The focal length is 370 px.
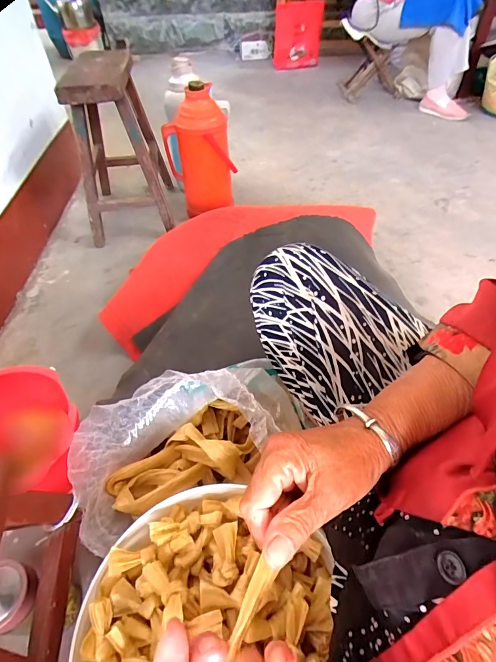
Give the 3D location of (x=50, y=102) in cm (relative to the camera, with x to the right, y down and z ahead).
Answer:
(-65.9, -76.4, 124.1)

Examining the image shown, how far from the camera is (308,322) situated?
0.40 metres

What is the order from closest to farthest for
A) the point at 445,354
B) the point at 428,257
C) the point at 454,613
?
1. the point at 454,613
2. the point at 445,354
3. the point at 428,257

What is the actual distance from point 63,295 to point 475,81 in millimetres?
2293

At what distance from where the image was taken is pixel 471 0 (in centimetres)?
168.3

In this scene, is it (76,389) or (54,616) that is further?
(76,389)

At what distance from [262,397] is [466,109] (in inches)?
84.99

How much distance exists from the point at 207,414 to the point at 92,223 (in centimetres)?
82.5

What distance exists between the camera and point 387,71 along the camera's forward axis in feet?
6.62

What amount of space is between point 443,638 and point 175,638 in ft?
0.43

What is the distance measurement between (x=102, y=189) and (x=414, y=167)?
122.6 centimetres

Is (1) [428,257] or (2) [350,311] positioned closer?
(2) [350,311]

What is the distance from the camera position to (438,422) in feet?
0.88

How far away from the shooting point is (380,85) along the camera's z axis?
208.8cm

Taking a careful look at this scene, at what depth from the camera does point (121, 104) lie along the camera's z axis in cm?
94.6

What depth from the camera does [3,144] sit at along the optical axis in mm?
1321

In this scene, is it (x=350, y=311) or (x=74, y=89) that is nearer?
(x=350, y=311)

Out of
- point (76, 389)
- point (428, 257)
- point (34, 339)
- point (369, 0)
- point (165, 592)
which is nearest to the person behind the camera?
point (165, 592)

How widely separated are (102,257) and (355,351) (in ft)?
3.25

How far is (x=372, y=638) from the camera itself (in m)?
0.24

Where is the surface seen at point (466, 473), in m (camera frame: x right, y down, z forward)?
(0.125, 0.082, 0.212)

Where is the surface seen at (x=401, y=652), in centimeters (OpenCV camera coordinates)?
(8.4, 17.5, 20.3)

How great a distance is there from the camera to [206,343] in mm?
662
